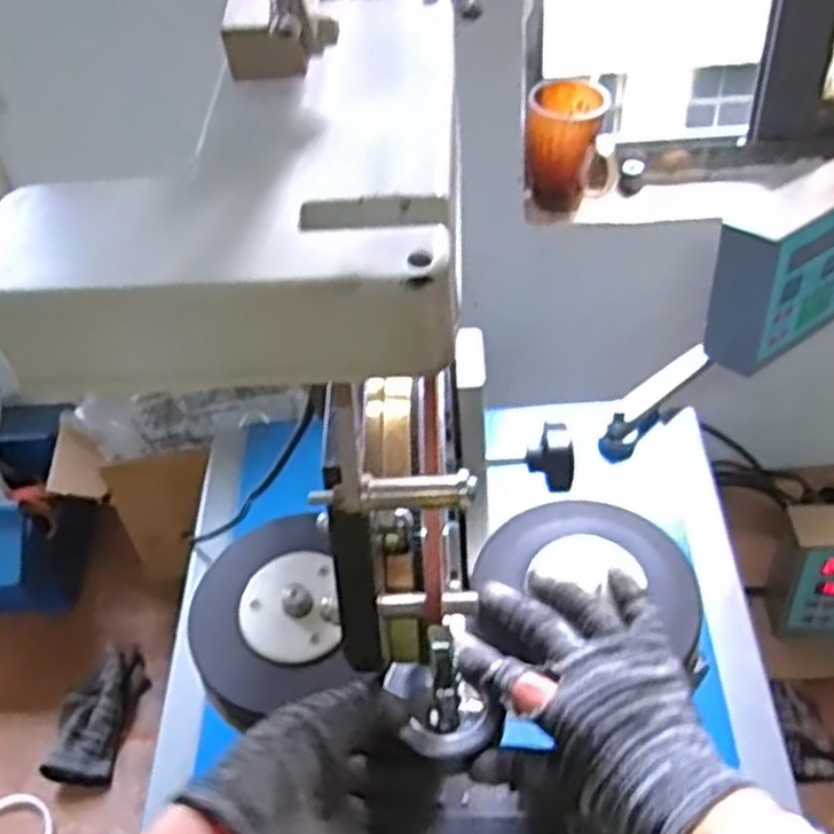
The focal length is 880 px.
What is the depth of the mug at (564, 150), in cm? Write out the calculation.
Endpoints: (564, 78), (567, 219)
Real span ≈ 15.0 cm
Span in pixels = sqrt((567 - 564)^2 + (219 - 78)^2) = 141 px
Distance = focal length * real span / span in pixels = 880 * 15.0 / 141 = 93.6 cm
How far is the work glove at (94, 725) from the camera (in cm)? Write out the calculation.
Endpoints: (126, 646), (69, 784)
Real span ≈ 16.2 cm
Span in pixels = sqrt((126 - 69)^2 + (784 - 646)^2) = 149 px
Distance = focal length * real span / span in pixels = 880 * 16.2 / 149 = 95.7 cm
